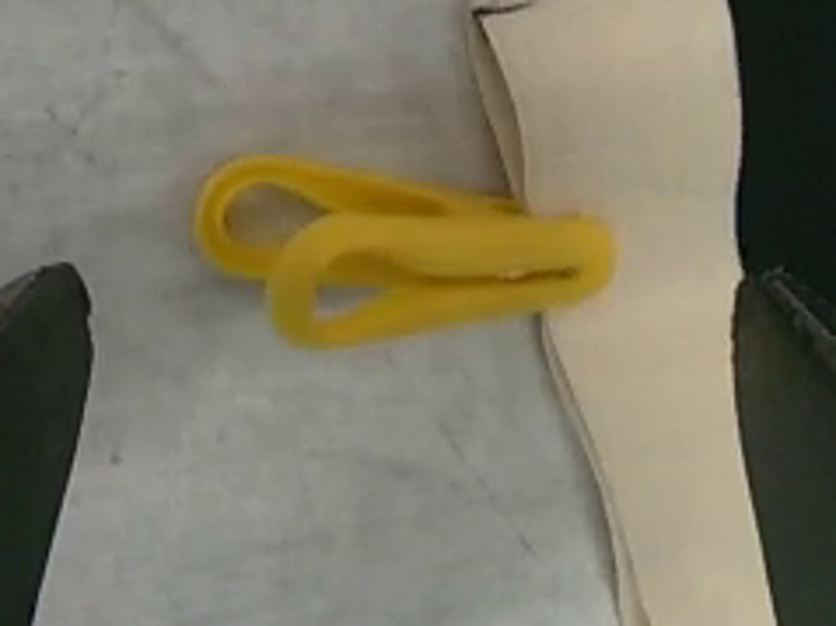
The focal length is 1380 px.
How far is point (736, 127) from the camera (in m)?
0.21
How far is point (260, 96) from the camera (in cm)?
18.6
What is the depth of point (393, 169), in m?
0.20
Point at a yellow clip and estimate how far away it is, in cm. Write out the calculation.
Location: (449, 257)
Opposite edges: (199, 233), (570, 303)
Size in pixels = √((570 − 199)² + (303 − 233)²) = 378 px
Actual size ≈ 5.5 cm
Distance = focal length × actual size ÷ size in pixels = 1380 × 5.5 ÷ 378 = 20.1 cm
